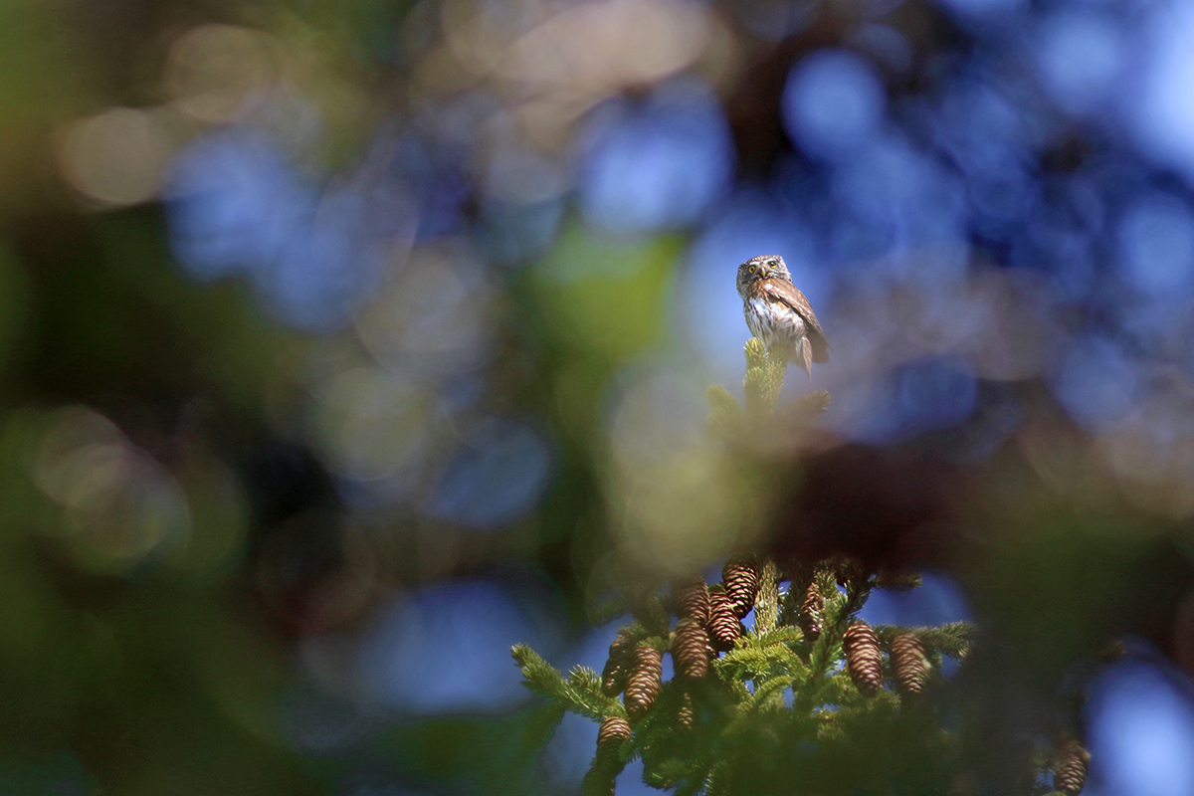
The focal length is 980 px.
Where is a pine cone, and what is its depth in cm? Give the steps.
Position in the image: (864, 658)
Edge pixels: (855, 622), (872, 696)
Span in the image = √((872 - 855)² + (696 - 622)²) = 76 px
True span ≈ 8.2 cm
Depth = focal length · true span / span in the image = 980 · 8.2 / 76 = 105.7 cm
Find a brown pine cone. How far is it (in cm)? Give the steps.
Position in the image: (643, 681)
Edge pixels: (634, 719), (650, 646)
Span in the image = √((650 - 634)² + (719 - 646)²) = 75 px
True span ≈ 8.4 cm
Depth = focal length · true span / span in the image = 980 · 8.4 / 75 = 109.8 cm
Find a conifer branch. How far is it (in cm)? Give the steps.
Position in the image: (566, 689)
Edge pixels: (509, 652), (623, 715)
Span in the image = √((623 - 509)² + (715 - 652)²) = 130 px
True span ≈ 14.0 cm
Depth = focal length · true span / span in the image = 980 · 14.0 / 130 = 105.5 cm
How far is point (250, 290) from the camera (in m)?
0.787
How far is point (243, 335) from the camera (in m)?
0.771
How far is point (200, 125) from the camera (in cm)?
83.3
